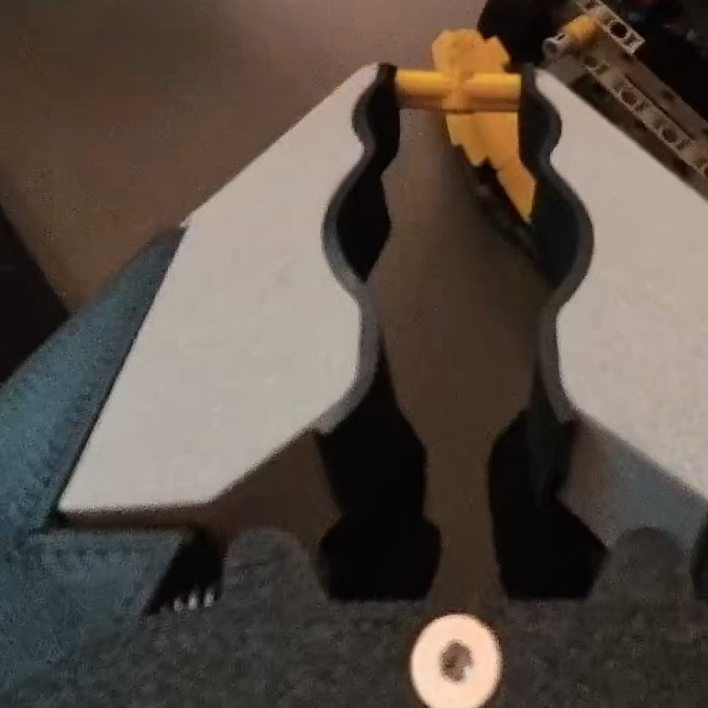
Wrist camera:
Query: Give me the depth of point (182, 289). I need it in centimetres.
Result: about 9 cm
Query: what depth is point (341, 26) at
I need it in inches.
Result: about 9 in
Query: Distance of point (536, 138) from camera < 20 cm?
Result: yep
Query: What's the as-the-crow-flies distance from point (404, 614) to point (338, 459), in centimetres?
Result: about 2 cm
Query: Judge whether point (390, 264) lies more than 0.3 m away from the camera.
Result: nope
